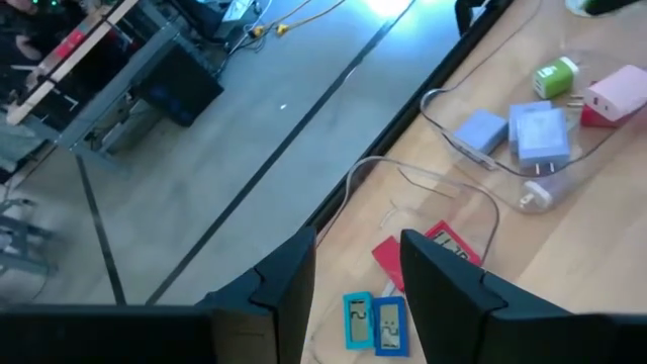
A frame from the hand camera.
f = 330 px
- the spot at column 12, row 149 vs the spot at column 366, row 138 nearer camera: the spot at column 366, row 138
- depth order the spot at column 69, row 64 vs the spot at column 500, row 142 - farther: the spot at column 69, row 64
- distance between the spot at column 62, row 143 and the spot at column 69, row 64: 0.64 m
- viewer distance to the spot at column 119, row 208: 2.65 m
- true distance the spot at column 303, row 62 to the spot at column 366, row 138: 1.01 m
- depth reading for the spot at column 62, row 143: 2.52 m
